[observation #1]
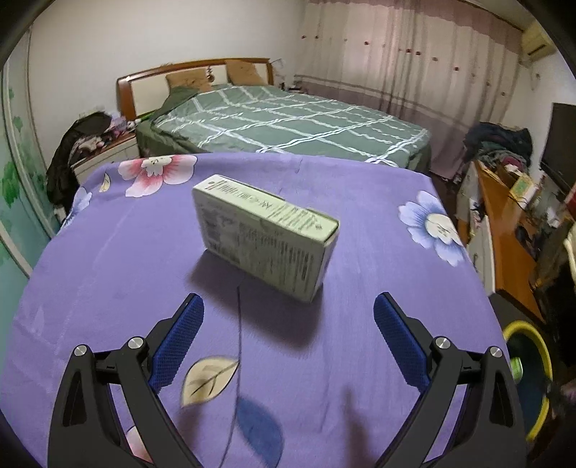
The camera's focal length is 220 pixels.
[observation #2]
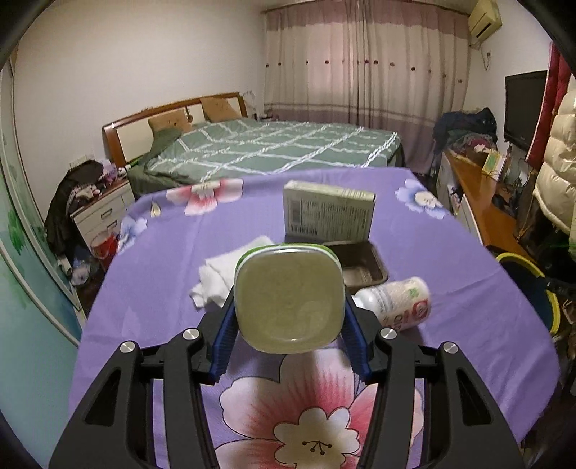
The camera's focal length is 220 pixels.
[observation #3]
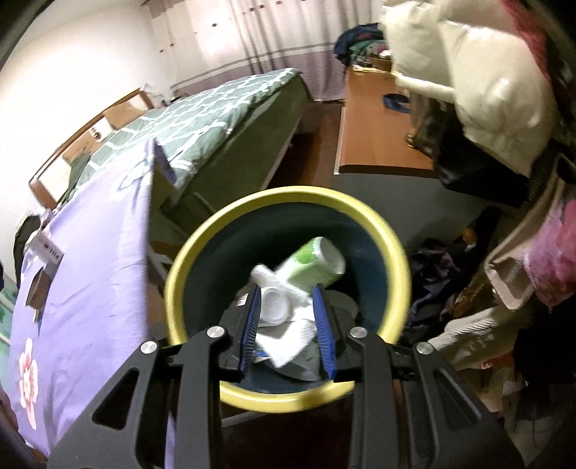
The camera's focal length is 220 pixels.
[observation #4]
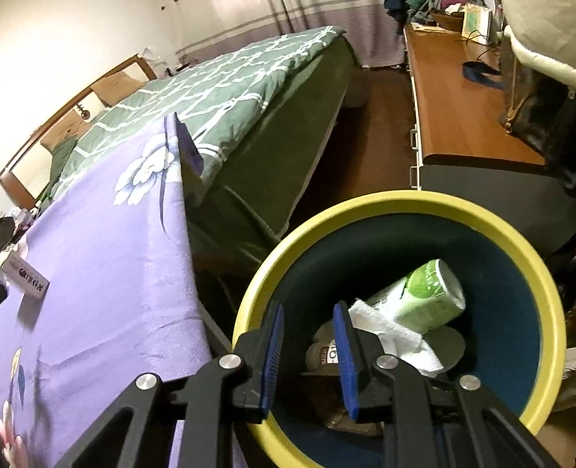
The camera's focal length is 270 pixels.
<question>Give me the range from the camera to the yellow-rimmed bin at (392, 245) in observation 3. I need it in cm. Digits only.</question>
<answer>17.8</answer>
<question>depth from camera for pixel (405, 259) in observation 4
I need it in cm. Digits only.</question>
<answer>23.5</answer>
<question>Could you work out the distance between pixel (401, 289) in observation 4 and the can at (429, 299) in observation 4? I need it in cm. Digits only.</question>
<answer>3.3</answer>
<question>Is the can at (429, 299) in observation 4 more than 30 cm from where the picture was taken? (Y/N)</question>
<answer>N</answer>
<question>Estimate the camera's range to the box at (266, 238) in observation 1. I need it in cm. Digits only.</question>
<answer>15.0</answer>
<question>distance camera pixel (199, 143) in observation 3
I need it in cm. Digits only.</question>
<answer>73.7</answer>
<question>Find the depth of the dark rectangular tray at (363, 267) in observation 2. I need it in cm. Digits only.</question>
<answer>25.7</answer>
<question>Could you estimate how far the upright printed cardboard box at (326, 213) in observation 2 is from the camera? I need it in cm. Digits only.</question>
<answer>27.5</answer>
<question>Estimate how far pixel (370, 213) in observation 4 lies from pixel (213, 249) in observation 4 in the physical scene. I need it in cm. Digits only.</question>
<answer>52.0</answer>
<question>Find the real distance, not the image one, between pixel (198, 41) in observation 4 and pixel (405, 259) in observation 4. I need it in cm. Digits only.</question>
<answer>344.4</answer>
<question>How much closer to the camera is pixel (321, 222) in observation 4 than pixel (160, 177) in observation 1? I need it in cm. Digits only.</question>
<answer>8.6</answer>
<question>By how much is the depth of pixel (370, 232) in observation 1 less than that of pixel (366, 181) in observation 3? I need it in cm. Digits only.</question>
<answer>24.0</answer>
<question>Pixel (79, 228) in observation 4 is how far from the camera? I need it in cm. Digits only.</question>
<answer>28.9</answer>
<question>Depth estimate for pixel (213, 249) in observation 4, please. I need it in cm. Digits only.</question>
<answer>67.2</answer>
